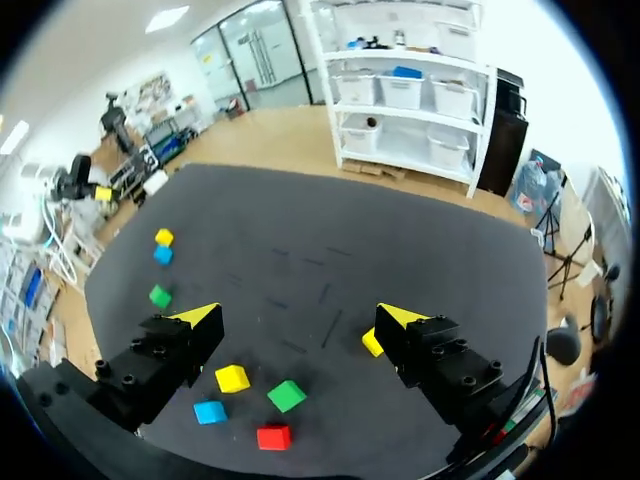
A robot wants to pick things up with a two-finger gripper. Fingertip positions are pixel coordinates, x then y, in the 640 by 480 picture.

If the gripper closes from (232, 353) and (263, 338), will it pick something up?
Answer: No

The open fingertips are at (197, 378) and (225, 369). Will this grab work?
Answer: No

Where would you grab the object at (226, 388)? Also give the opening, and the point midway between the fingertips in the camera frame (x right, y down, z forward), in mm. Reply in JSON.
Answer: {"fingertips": [[235, 403], [236, 356]], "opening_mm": 71, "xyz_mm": [-96, 198, 223]}

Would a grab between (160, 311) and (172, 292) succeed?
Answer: Yes

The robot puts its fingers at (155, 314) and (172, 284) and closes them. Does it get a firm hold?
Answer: Yes

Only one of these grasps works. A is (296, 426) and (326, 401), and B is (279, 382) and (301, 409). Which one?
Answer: B

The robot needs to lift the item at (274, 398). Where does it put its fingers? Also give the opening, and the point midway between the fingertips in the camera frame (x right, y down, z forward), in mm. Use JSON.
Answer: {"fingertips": [[275, 407], [306, 383]], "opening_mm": 53, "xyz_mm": [-19, 199, 201]}

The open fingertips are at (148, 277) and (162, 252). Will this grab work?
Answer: No

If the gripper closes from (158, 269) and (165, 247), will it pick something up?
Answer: Yes

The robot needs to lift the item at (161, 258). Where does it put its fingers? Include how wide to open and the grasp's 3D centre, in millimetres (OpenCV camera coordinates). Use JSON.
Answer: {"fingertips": [[160, 270], [175, 245]], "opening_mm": 70, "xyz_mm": [-315, 56, 406]}

